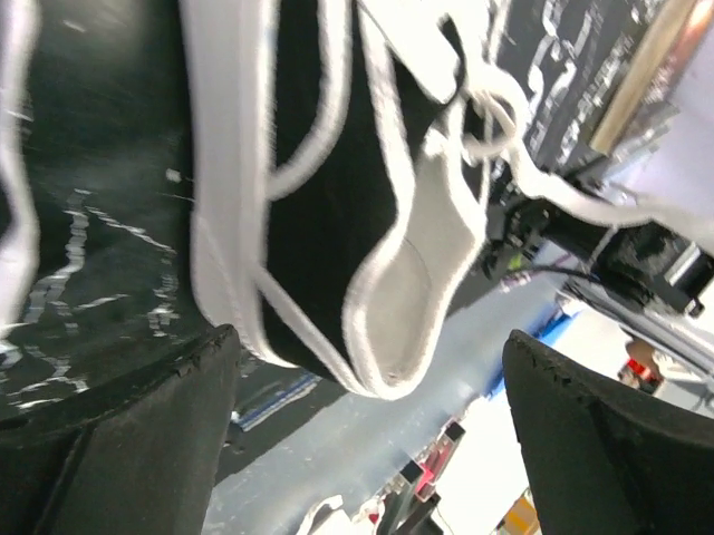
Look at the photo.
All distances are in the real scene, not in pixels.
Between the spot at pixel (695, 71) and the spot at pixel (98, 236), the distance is 68.5 centimetres.
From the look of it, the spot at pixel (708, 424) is 7.0 centimetres from the camera.
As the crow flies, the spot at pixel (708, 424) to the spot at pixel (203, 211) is 15.3 centimetres.
